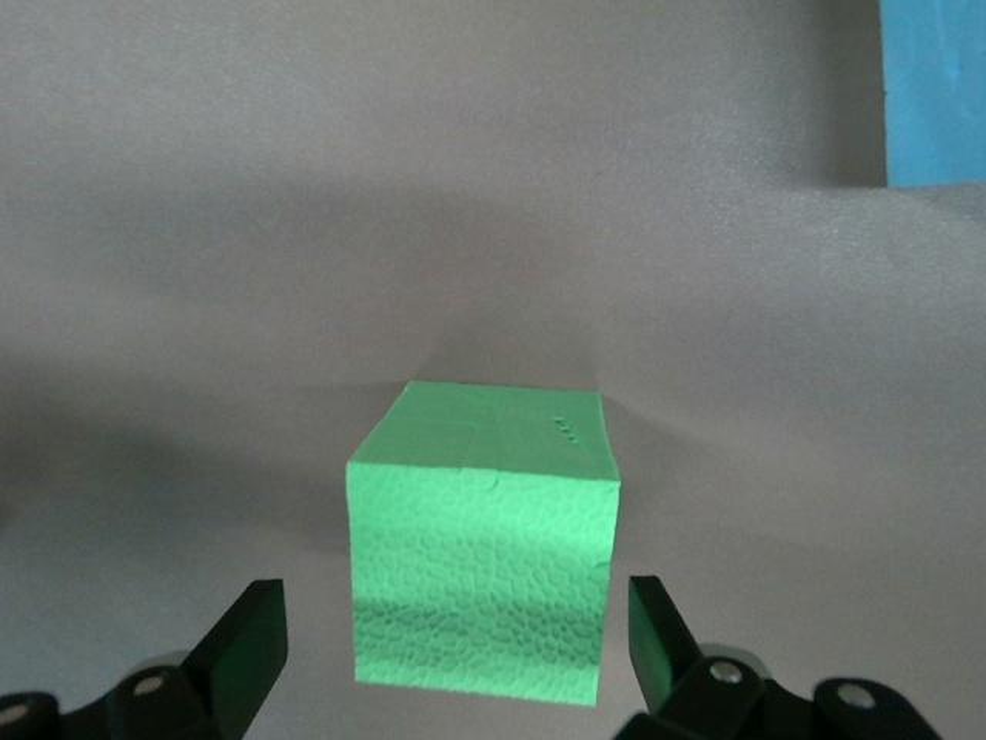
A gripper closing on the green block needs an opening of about 58 millimeters.
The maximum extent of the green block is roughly 81 millimeters.
